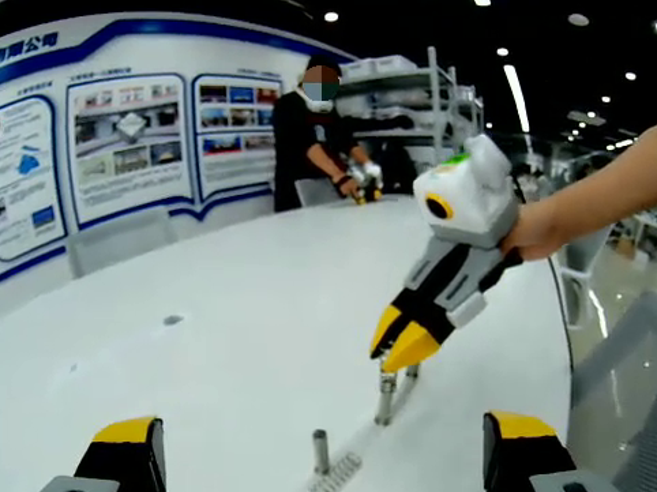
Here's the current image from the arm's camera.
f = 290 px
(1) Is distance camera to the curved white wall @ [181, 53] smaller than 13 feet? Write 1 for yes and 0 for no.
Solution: 1
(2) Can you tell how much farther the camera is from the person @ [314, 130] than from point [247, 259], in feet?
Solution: about 2.5 feet
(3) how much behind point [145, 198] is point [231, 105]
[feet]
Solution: about 1.3 feet
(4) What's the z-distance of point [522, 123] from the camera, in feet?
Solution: about 12.4 feet
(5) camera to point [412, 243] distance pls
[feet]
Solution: about 2.7 feet
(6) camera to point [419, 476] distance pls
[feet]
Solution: about 0.6 feet
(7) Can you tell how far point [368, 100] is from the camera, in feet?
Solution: about 11.4 feet
